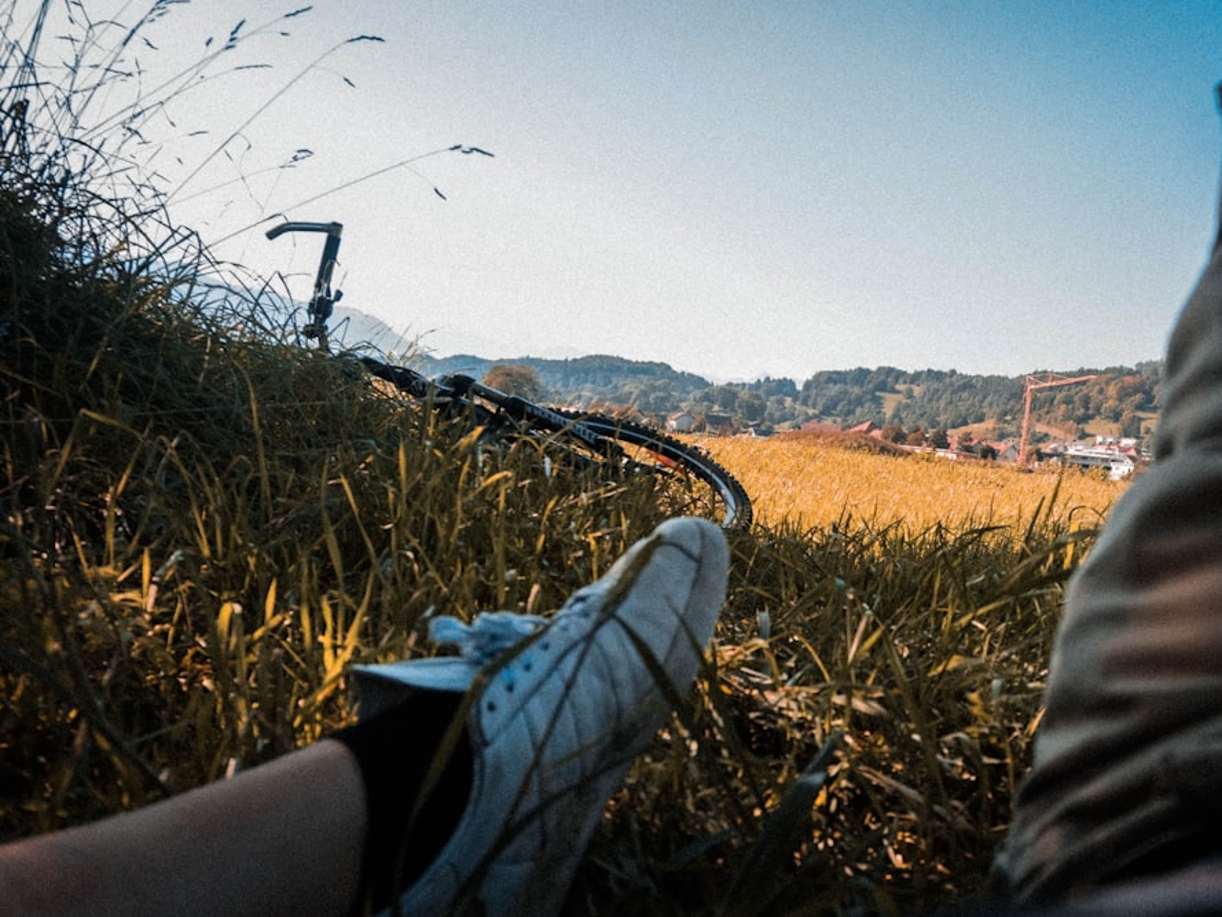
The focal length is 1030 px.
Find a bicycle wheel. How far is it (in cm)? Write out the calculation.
Pixel: (671, 469)
Edge pixels: (553, 410), (752, 517)
Span in pixels = √((752 − 553)² + (517 − 410)²) = 226 px
True span ≈ 58.8 cm
Depth = focal length × true span ÷ span in pixels = 1030 × 58.8 ÷ 226 = 268.0 cm
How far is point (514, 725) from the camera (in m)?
1.199
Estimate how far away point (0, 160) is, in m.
1.701
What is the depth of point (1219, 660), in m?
1.036
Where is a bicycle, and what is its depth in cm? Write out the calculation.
Pixel: (539, 420)
Edge pixels: (267, 234), (749, 518)
Span in pixels = √((749 − 267)² + (518 − 234)²) = 559 px
True span ≈ 133.2 cm
Depth = focal length × true span ÷ span in pixels = 1030 × 133.2 ÷ 559 = 245.4 cm
